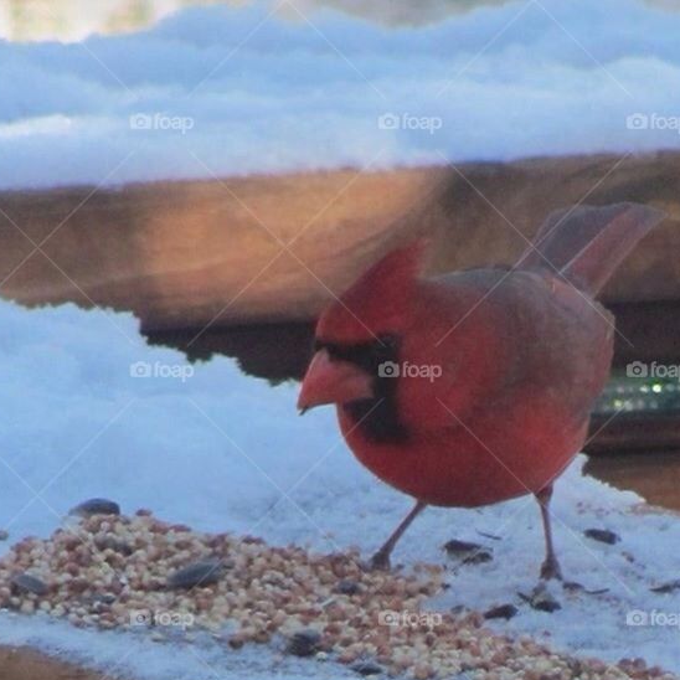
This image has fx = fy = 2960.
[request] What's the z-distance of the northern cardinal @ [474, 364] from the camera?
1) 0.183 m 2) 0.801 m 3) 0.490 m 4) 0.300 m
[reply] 2)
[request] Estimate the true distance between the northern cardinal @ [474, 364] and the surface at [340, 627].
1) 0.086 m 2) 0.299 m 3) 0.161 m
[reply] 1)
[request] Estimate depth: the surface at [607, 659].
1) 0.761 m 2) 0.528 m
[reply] 1)
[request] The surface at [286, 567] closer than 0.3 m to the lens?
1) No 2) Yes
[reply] 1)
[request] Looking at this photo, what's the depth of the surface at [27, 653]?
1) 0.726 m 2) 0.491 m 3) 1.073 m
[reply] 1)
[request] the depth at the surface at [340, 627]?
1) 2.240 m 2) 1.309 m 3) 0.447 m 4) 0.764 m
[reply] 4)
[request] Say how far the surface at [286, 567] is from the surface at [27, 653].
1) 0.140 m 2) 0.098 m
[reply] 2)
